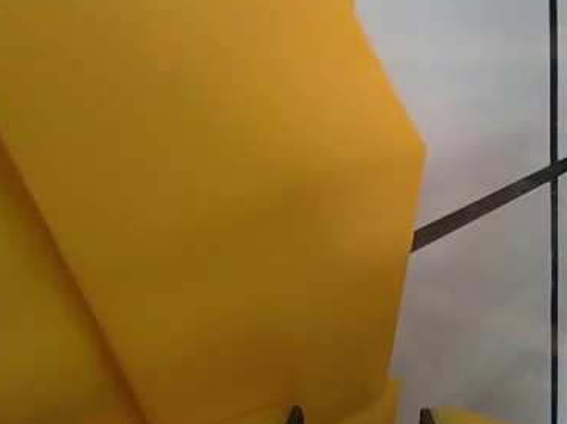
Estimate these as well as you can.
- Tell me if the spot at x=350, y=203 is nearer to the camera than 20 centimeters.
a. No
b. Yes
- b
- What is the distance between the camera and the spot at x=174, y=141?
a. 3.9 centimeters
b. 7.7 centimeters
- b
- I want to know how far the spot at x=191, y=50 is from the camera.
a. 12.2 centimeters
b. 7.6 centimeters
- b
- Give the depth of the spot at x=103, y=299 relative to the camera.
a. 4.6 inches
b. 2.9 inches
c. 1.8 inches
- b
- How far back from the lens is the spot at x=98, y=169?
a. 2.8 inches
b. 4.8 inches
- a
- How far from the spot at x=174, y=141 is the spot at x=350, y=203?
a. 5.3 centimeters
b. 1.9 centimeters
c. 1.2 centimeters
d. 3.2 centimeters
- d
